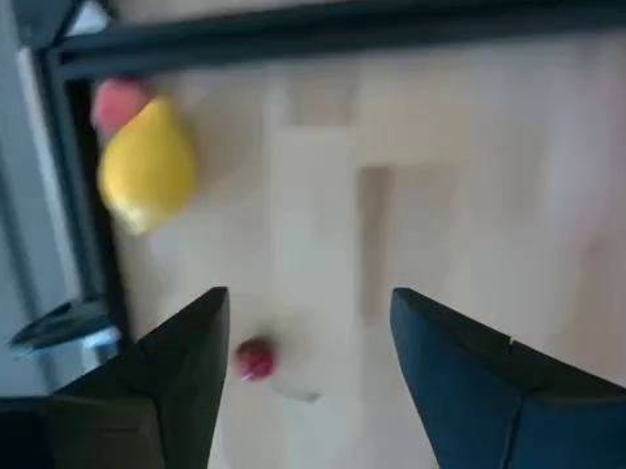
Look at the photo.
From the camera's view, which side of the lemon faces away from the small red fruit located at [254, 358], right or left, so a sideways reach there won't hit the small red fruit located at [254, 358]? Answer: left
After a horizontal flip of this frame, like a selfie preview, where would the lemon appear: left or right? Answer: right
